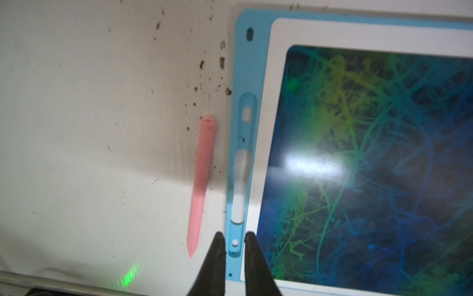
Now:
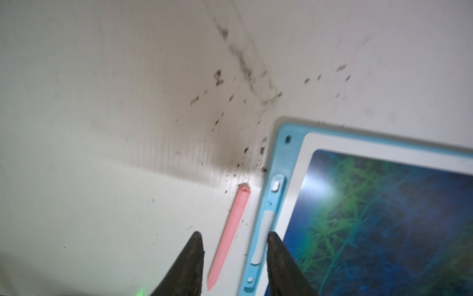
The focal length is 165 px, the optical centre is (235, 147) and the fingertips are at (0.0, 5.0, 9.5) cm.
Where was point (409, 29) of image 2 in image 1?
out of view
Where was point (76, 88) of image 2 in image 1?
out of view
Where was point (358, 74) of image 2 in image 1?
out of view
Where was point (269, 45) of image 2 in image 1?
out of view
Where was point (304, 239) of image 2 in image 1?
[291, 185]
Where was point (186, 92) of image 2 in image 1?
out of view
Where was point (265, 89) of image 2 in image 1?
out of view
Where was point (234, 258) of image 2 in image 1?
[213, 216]
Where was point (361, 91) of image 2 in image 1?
out of view
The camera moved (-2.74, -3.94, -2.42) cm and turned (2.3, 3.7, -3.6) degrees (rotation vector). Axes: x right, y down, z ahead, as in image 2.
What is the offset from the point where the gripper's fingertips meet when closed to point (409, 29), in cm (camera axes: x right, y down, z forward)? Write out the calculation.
Match in image 1: out of view, so can't triangulate
Estimated depth ~ 8.2 cm
Right of the camera ~ 8.6 cm
Down from the camera ~ -5.5 cm
Offset = (right, down, depth) - fingertips = (8.6, -5.5, 8.2) - (0.0, 5.0, 9.5) = (8.6, -10.5, -1.3) cm
Would closing now pinch that exact spot? no
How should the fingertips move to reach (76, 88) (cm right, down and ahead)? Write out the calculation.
Match in image 1: out of view, so can't triangulate
Estimated depth ~ 9.9 cm
Right of the camera ~ -9.6 cm
Down from the camera ~ -3.3 cm
Offset = (right, down, depth) - fingertips = (-9.6, -3.3, 9.9) - (0.0, 5.0, 9.5) = (-9.6, -8.3, 0.4) cm
Would closing now pinch that exact spot? no
